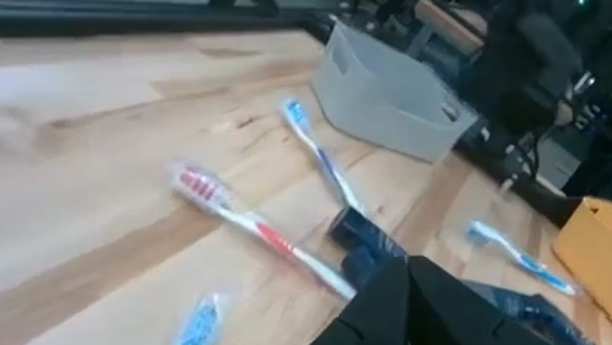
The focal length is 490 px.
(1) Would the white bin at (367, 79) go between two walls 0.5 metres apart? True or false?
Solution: true
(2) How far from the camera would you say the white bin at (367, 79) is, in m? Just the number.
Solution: 0.544
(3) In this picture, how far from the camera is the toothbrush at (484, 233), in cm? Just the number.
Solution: 55.2
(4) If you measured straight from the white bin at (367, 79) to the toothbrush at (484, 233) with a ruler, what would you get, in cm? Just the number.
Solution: 21.9
